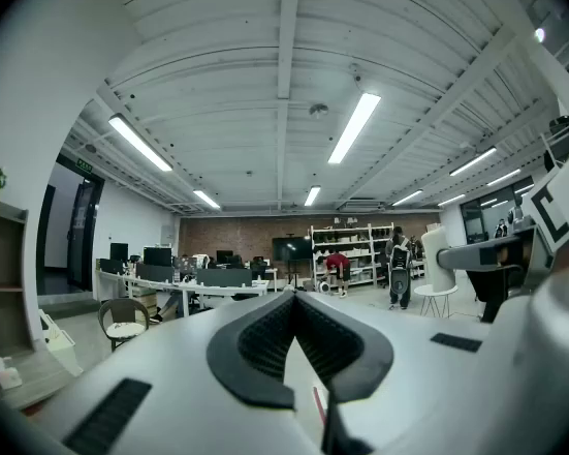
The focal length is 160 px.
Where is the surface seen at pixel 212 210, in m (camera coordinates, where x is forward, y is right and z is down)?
(4.371, -2.141, -0.486)

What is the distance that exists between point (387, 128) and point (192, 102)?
2.506 metres

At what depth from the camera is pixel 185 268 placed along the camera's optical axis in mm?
2063

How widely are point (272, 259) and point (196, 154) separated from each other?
3.176m

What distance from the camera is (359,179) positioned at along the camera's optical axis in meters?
3.192

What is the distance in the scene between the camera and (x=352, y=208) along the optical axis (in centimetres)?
421.1

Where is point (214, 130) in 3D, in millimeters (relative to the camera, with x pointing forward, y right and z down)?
(1729, -931, -1250)

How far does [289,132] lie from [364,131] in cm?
105.3

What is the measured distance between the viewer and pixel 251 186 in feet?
11.288

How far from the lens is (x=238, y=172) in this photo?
280.3cm

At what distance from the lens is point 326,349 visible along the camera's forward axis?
74 mm

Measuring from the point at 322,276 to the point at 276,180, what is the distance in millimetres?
2788

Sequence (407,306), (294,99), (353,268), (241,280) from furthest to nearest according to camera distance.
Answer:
(353,268), (407,306), (241,280), (294,99)

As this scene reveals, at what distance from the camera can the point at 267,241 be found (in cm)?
441.7

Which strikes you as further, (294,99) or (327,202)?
(327,202)

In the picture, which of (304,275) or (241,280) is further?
(304,275)

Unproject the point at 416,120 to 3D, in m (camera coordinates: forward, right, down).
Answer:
(1.440, 1.809, -1.437)

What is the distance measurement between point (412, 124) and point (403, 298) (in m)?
2.959

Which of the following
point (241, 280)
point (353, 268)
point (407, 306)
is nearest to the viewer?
point (241, 280)

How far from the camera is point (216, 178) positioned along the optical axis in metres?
2.979

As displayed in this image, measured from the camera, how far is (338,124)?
170.1 centimetres

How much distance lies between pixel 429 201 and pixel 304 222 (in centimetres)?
418.3

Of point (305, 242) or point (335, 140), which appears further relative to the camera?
point (305, 242)
